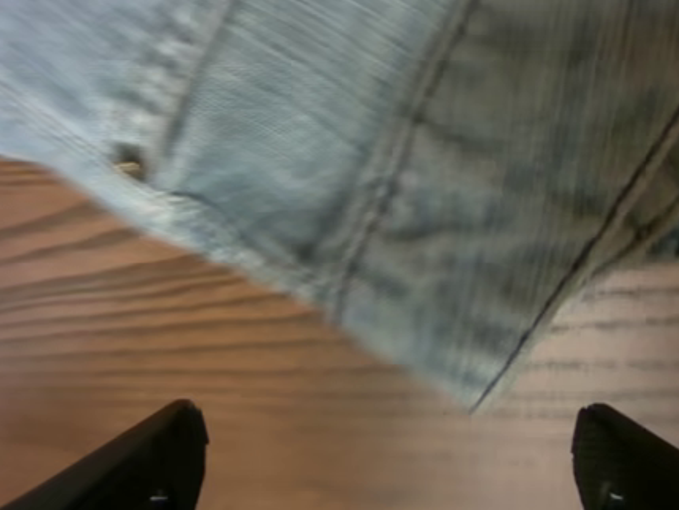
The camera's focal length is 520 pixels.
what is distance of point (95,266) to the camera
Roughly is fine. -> Approximately 18 cm.
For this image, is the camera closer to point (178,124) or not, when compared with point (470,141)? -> no
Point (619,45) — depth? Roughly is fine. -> Roughly 9 cm from the viewpoint.
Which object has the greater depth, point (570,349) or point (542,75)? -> My answer is point (570,349).
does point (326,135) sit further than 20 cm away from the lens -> no
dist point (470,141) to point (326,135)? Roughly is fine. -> Somewhere around 4 cm.
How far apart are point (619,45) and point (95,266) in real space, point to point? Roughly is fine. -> About 16 cm.
